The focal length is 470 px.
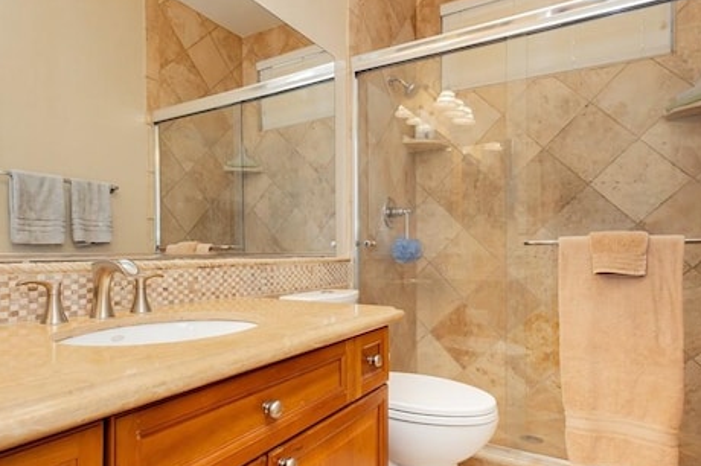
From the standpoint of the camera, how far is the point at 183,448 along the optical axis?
2.01 ft

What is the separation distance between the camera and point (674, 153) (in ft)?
6.89

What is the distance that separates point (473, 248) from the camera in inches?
92.1

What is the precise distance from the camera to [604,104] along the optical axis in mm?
2226

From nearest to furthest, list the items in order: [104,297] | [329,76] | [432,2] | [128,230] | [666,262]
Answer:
[104,297] → [128,230] → [666,262] → [329,76] → [432,2]

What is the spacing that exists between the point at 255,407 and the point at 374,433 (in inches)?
18.8

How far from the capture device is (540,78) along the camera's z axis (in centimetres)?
220

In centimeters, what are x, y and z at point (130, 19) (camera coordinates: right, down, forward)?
(-58, -56, 122)

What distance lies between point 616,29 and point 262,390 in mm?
2174

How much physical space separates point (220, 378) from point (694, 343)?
82.0 inches

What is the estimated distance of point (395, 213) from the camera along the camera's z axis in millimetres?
2379

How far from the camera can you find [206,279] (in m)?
1.35

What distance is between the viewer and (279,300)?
1.36 m

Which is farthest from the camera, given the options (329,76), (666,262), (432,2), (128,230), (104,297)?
(432,2)

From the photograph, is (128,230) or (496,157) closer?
(128,230)

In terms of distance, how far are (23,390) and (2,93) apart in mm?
754

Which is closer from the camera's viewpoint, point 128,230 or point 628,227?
point 128,230

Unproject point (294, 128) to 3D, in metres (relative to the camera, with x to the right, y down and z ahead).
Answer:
(-0.24, -0.43, 1.95)

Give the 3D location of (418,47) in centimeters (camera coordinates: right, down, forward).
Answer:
(29, -81, 210)

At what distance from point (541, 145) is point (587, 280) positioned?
2.66ft

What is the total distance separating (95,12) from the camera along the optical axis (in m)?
1.14

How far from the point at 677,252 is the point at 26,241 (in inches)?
74.9

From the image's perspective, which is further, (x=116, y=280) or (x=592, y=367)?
(x=592, y=367)
